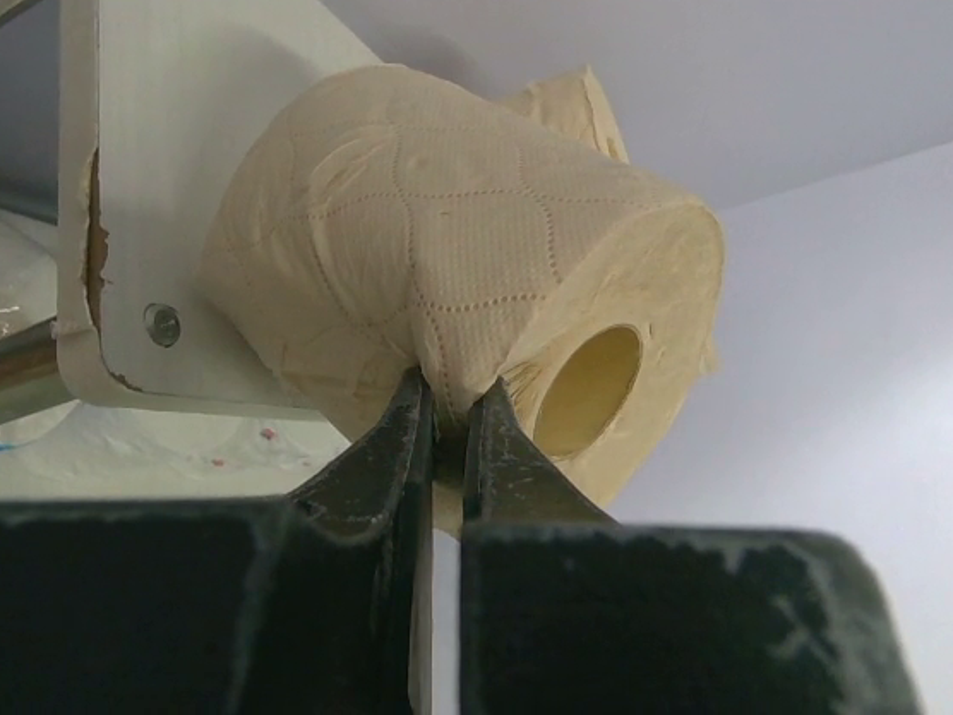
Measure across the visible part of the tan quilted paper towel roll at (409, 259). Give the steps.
True size ≈ 13.9 cm
Opposite edges: (238, 172), (682, 399)
Size in pixels = √((682 − 238)² + (399 − 172)²) = 499 px
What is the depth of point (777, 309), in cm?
72.1
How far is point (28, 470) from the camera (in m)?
0.41
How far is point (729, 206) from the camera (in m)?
0.75
